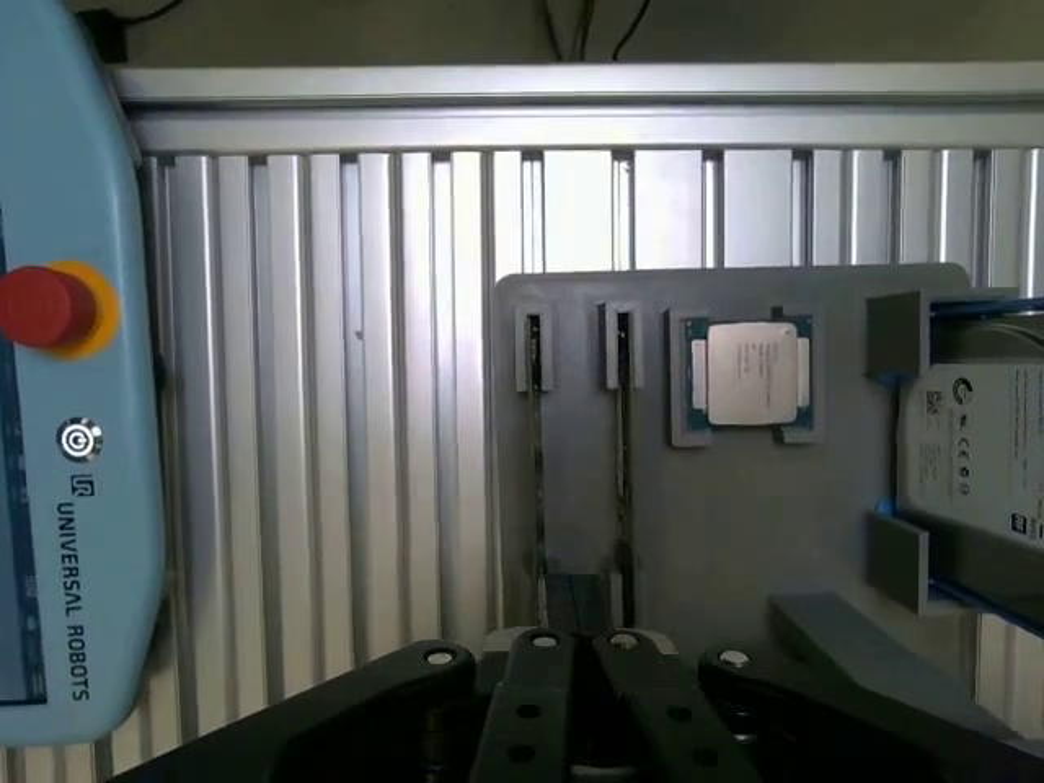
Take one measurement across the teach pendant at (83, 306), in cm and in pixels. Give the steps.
Real span ≈ 27.6 cm
Edge pixels: (83, 36), (83, 741)
Span in pixels = 741 − 36 = 705 px
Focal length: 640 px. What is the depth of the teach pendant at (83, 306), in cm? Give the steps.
Depth = focal length × real span ÷ span in pixels = 640 × 27.6 ÷ 705 = 25.1 cm
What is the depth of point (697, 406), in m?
0.268
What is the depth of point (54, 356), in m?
0.243
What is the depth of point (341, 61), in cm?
114.7
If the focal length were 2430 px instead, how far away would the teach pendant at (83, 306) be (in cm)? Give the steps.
Depth = focal length × real span ÷ span in pixels = 2430 × 27.6 ÷ 705 = 95.1 cm
